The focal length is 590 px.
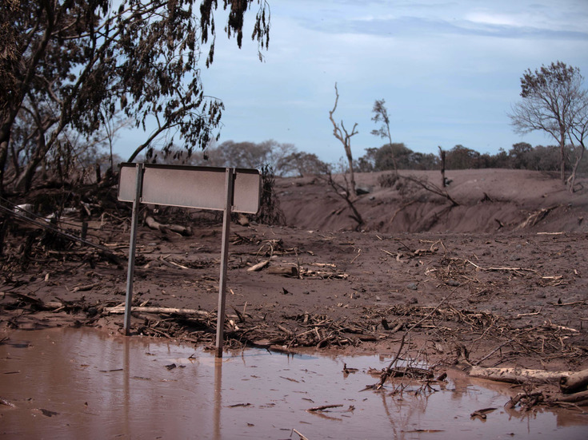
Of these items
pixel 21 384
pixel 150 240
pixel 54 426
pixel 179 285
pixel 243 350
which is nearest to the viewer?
pixel 54 426

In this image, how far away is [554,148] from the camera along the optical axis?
3383 centimetres

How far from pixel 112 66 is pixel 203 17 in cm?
359

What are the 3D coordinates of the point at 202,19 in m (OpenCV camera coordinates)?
(-2.52, -5.50, 16.23)

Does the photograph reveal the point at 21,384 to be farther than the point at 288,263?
No

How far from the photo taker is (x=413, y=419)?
417 cm

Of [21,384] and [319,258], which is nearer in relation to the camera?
[21,384]

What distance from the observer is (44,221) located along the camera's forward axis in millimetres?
11713

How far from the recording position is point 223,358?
19.1 feet

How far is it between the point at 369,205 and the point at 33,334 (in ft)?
87.3

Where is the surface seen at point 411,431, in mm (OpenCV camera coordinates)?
(777, 1401, 3926)

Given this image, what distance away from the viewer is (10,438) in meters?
3.44

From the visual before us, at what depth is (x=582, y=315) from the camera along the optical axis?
7.31 meters

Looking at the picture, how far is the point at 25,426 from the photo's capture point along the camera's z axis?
12.0ft

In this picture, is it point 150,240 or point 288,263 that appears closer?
point 288,263

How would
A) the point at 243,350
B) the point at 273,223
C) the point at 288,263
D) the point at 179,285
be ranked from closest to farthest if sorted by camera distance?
the point at 243,350 < the point at 179,285 < the point at 288,263 < the point at 273,223

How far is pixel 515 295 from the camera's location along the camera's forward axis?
8.73 meters

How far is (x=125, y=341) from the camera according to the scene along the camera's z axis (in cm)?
632

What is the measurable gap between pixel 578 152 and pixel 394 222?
947 cm

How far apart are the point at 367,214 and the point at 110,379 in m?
26.7

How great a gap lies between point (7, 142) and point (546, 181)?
2436cm

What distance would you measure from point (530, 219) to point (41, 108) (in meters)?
21.6

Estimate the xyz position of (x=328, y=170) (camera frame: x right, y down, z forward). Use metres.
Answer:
(1.97, -2.84, 33.98)
